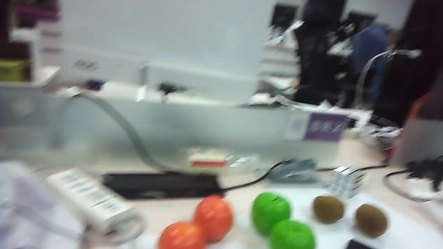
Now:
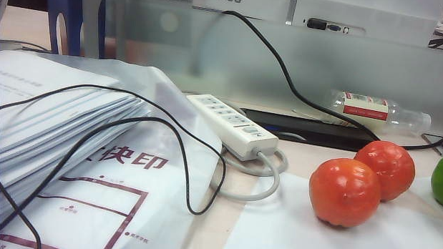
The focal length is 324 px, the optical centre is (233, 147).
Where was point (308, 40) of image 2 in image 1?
[156, 111]
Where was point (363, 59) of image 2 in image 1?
[203, 120]
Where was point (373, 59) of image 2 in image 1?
[210, 119]
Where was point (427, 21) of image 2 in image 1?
[249, 80]
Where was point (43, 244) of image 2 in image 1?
out of view
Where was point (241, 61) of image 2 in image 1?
[100, 133]
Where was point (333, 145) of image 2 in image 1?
[186, 196]
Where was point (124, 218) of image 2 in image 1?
out of view
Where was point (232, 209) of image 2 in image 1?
out of view
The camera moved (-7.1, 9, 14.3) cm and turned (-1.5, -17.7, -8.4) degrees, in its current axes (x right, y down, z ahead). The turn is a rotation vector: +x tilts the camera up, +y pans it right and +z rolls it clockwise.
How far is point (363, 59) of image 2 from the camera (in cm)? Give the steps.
In image 1: (203, 120)
Lens distortion: small
Without the rotation = (203, 120) rotated by (1.5, 17.7, 8.4) degrees = (309, 114)
Parallax in y = 114 - 59 = 55 px
Pixels from centre = 114 - 147 = -33 px
Depth = (focal length * move down - pixels from centre * move ahead) / parallax = (324 * 9 - (-33) * 14.3) / 55 = (2916 - (-471.9)) / 55 = 3387.9 / 55 = 61.6 cm
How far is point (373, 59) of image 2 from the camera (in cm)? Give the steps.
In image 1: (210, 119)
Lens distortion: small
Without the rotation = (210, 119) rotated by (1.5, 17.7, 8.4) degrees = (317, 114)
Parallax in x = 317 - 373 = -56 px
Pixels from centre = 317 - 233 = 84 px
Depth = (focal length * move right - pixels from centre * move ahead) / parallax = (324 * (-7.1) - 84 * 14.3) / (-56) = (-2300.4 - 1201.2) / (-56) = -3501.6 / (-56) = 62.5 cm
